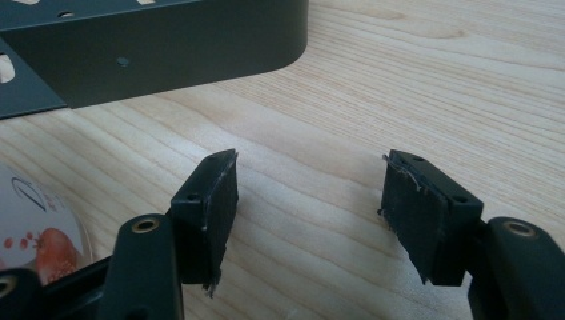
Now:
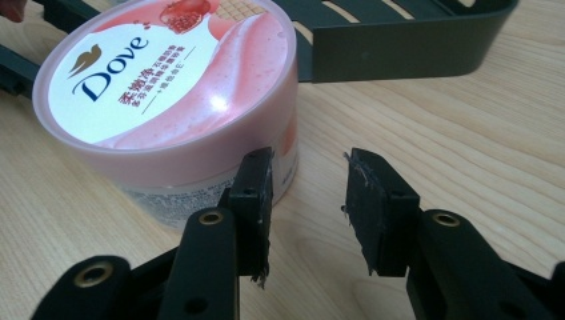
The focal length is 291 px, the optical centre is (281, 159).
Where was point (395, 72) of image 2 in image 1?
[180, 79]
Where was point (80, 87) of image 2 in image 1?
moved
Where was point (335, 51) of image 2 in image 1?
[61, 62]
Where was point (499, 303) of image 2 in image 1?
on the gripper
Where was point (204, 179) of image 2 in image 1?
out of view
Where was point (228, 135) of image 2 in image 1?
out of view
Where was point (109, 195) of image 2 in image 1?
out of view
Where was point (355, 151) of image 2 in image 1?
on the gripper
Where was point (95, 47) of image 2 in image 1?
moved
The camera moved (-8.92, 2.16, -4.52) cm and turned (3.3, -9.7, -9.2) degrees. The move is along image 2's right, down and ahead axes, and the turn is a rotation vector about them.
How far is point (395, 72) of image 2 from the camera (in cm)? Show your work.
Match in image 1: (180, 79)
Lens distortion: small
Corrected for the turn = (180, 79) rotated by (-3.3, 9.7, 9.2) degrees = (245, 89)
Parallax in x = 245 − 395 = -150 px
Pixels from centre = 245 − 281 = -36 px
Depth = (focal length × move right − pixels from centre × move ahead) / parallax = (291 × (-8.92) − (-36) × (-4.52)) / (-150) = (-2595.72 − 162.72) / (-150) = -2758.44 / (-150) = 18.4 cm
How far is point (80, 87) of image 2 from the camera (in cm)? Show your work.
Match in image 1: it moved, so can't triangulate
Estimated depth ≈ 10.6 cm
